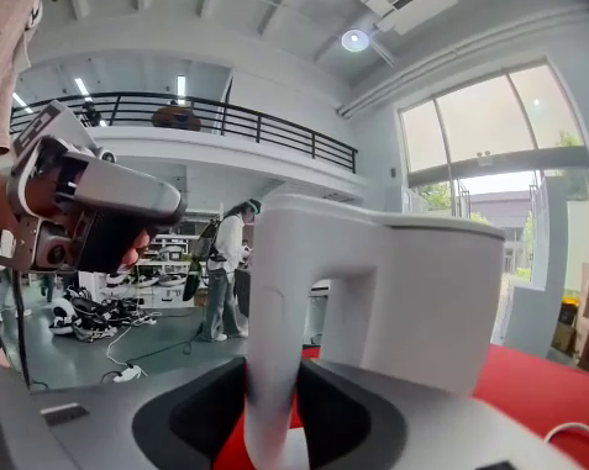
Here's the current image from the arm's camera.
Prompt: What's the depth to pixel (258,153)? Measure in m.
Response: Around 2.79 metres.

Prompt: What's the distance from my viewpoint to pixel (140,137)? Measure in m.
Response: 1.95 metres, roughly.

Prompt: From this vantage point, how far off is pixel (299,121)? Measure in m.
Response: Its depth is about 3.51 metres.

